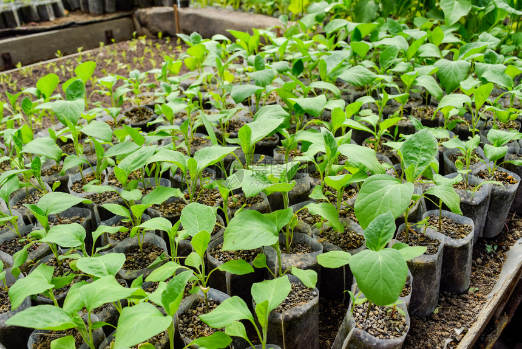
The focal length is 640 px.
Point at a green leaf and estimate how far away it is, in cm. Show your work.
Pixel: (43, 318)
Edges: (7, 320), (73, 319)
Size in pixels = √((73 − 7)² + (320 − 319)²) = 66 px
Real size ≈ 6.5 cm
Depth = focal length × real size ÷ size in pixels = 640 × 6.5 ÷ 66 = 63.0 cm
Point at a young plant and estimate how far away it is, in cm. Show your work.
Pixel: (377, 262)
Edges: (366, 316), (390, 213)
Size in pixels = √((390 − 366)² + (316 − 213)²) = 106 px
Real size ≈ 10.8 cm
Depth = focal length × real size ÷ size in pixels = 640 × 10.8 ÷ 106 = 65.2 cm
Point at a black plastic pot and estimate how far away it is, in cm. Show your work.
Pixel: (425, 277)
Edges: (422, 315), (429, 228)
Size in pixels = √((429 − 422)² + (315 − 228)²) = 87 px
Real size ≈ 11.0 cm
Depth = focal length × real size ÷ size in pixels = 640 × 11.0 ÷ 87 = 80.9 cm
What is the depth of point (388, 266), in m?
0.643
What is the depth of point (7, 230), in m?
0.915
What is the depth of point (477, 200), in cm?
90.1
